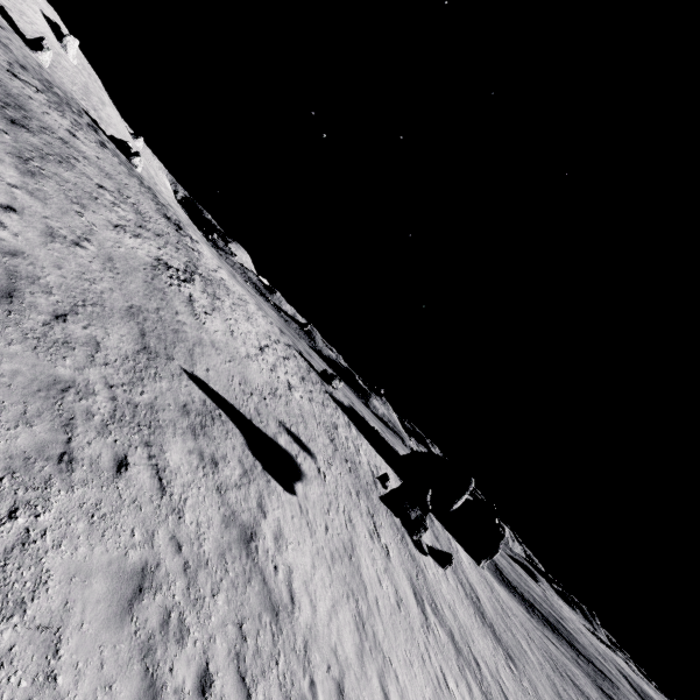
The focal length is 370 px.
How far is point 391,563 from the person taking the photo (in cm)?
2009

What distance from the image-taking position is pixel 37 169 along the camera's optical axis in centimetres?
1283

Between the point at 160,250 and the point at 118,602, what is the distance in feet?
55.9

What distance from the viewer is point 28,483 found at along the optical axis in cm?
567

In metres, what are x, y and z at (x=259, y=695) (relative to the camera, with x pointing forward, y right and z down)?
(7.06, -1.74, 6.55)

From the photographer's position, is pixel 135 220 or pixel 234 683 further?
pixel 135 220

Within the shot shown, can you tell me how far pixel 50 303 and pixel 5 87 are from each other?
1354 centimetres

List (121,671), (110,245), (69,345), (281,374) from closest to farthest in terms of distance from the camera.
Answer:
(121,671), (69,345), (110,245), (281,374)

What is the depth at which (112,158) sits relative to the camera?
2387 cm

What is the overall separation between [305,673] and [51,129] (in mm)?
23043

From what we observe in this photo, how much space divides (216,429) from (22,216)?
8.21 m

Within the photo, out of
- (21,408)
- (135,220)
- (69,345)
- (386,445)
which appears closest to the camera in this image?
(21,408)

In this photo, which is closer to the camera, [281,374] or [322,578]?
[322,578]

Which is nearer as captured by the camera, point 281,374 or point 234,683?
point 234,683

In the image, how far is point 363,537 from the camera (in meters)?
18.7

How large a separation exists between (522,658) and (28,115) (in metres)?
53.3

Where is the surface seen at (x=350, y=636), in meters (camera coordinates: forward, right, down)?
(11.43, -0.03, 8.76)

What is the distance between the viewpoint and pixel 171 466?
8997mm

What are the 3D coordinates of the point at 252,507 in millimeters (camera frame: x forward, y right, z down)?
(11107, -2949, 4699)

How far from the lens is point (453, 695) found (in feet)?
52.6

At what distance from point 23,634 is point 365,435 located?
35748 mm

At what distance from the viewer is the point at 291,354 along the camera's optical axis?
3333cm

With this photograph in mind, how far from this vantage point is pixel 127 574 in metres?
6.19
